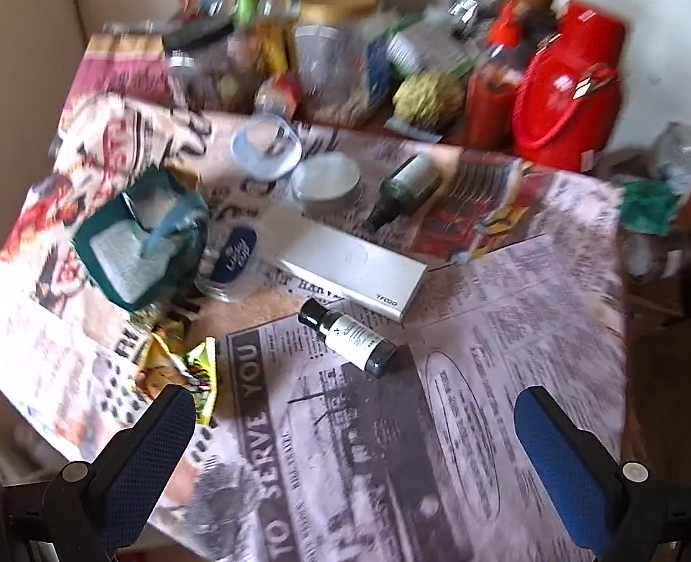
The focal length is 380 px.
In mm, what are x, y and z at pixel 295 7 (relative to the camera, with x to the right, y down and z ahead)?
(-67, -356, 401)

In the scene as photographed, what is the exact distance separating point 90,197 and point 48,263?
10.4cm

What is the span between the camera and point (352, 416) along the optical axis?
0.25m

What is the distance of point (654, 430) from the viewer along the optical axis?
42.2 cm

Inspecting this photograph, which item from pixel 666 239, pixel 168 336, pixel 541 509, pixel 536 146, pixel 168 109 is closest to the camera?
pixel 541 509

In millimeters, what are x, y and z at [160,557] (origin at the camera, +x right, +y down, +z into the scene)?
(-501, 738, 730)

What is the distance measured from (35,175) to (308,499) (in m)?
1.00

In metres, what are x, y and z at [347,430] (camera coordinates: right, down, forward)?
(0.001, 0.101, 0.244)

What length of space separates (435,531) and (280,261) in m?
0.24

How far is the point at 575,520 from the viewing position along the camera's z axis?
0.213ft

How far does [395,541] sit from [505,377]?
0.453ft

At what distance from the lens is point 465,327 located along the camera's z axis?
27.9 cm

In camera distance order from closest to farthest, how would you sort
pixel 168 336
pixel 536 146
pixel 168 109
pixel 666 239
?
1. pixel 168 336
2. pixel 536 146
3. pixel 168 109
4. pixel 666 239

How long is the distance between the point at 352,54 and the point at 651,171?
1.960 ft

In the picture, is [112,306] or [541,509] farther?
[112,306]

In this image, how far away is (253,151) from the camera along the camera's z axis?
40.7 centimetres

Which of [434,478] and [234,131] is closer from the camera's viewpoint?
[434,478]

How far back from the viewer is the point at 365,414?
0.25 meters

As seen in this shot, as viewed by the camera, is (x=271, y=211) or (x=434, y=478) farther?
(x=271, y=211)

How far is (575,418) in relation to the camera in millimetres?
227

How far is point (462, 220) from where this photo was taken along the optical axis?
1.110 feet

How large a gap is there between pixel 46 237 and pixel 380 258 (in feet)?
1.41

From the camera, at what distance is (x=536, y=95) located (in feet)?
0.99
